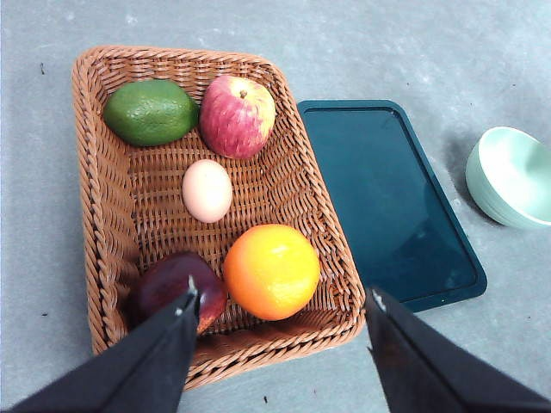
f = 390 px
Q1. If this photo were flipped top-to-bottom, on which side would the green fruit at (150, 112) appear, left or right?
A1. left

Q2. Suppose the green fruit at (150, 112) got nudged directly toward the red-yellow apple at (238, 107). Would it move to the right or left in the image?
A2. right

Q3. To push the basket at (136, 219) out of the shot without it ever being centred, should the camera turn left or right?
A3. right

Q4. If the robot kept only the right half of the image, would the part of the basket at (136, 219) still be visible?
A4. no

